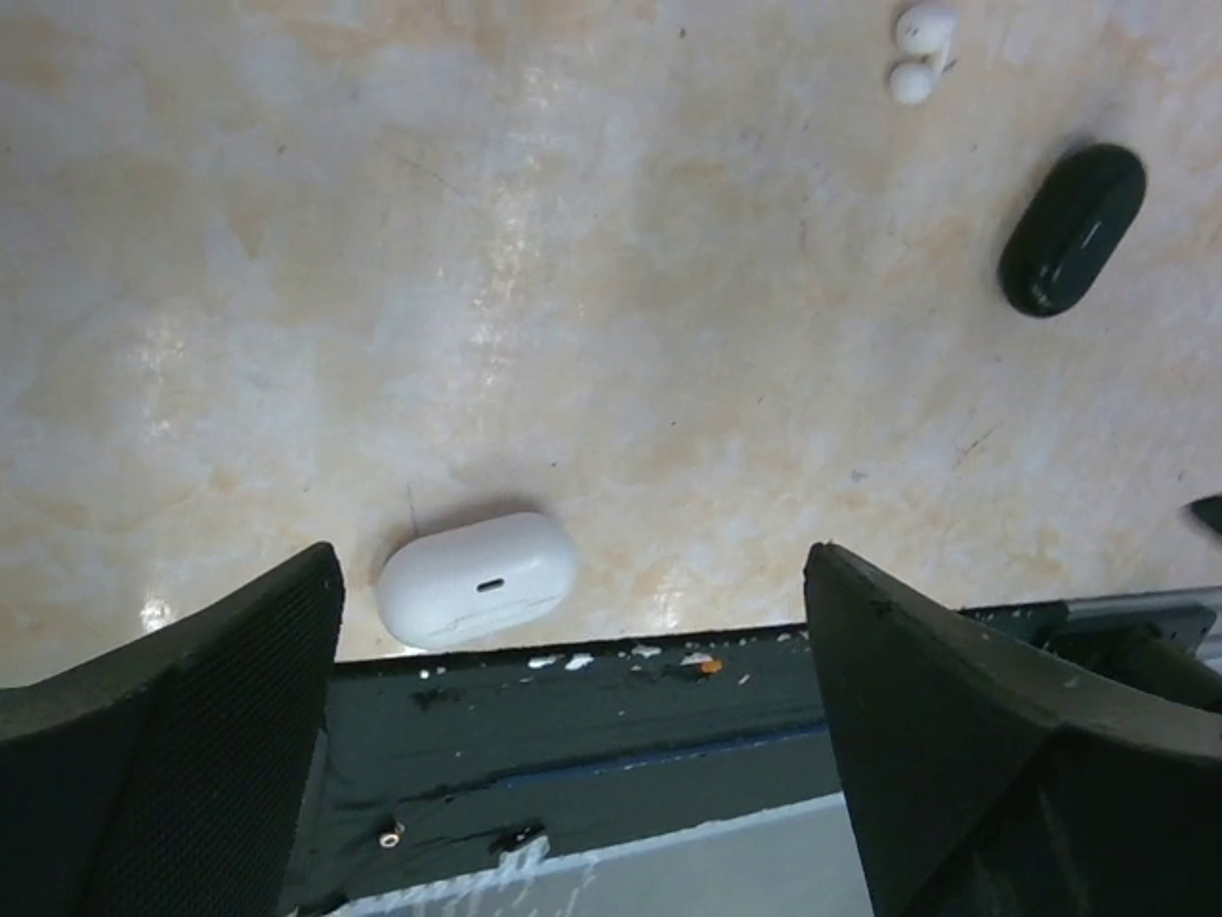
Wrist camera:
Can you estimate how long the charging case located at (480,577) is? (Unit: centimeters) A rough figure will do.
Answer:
7 centimeters
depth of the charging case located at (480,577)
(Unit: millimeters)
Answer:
259 millimeters
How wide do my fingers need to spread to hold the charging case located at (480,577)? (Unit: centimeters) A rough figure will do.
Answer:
4 centimeters
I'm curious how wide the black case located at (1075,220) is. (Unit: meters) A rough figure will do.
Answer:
0.04 meters
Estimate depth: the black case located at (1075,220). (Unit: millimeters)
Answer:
301 millimeters
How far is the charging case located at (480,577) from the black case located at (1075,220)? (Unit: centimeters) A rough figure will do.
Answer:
25 centimeters
